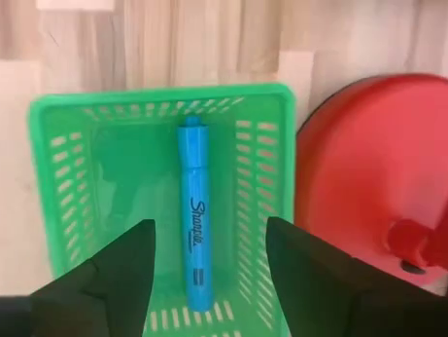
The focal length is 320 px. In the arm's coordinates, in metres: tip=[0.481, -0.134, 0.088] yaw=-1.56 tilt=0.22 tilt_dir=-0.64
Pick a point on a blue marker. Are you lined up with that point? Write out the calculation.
Blue marker: pixel (193, 226)
Where the gripper would land: (184, 186)
Gap right in the image ~ 0.006 m
Gap up in the image ~ -0.024 m
Image right, in the arm's axes = (cos(yaw), sin(yaw)) = (cos(-1.56), sin(-1.56)) = (0.011, -1.000)
Image up, in the arm's axes = (-sin(yaw), cos(yaw)) = (1.000, 0.011)
Move = gap right * image right + gap up * image up = 0.006 * (0.011, -1.000) + (-0.024) * (1.000, 0.011) = (-0.024, -0.006) m
Target = tip + move = (0.481, -0.134) + (-0.024, -0.006) = (0.457, -0.140) m
Length of the move = sqrt((-0.024)**2 + (-0.006)**2) = 0.025 m
Lined up (within 0.02 m)? 0.025 >= 0.02, so no
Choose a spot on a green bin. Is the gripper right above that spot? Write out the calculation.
Green bin: pixel (64, 175)
Where the gripper would land: (184, 186)
Gap right in the image ~ -0.061 m
Gap up in the image ~ 0.012 m
Image right, in the arm's axes = (cos(yaw), sin(yaw)) = (cos(-1.56), sin(-1.56)) = (0.011, -1.000)
Image up, in the arm's axes = (-sin(yaw), cos(yaw)) = (1.000, 0.011)
Move = gap right * image right + gap up * image up = -0.061 * (0.011, -1.000) + 0.012 * (1.000, 0.011) = (0.011, 0.061) m
Target = tip + move = (0.481, -0.134) + (0.011, 0.061) = (0.492, -0.073) m
Length of the move = sqrt(0.011**2 + 0.061**2) = 0.062 m
Lined up (within 0.02 m)? 0.062 >= 0.02, so no
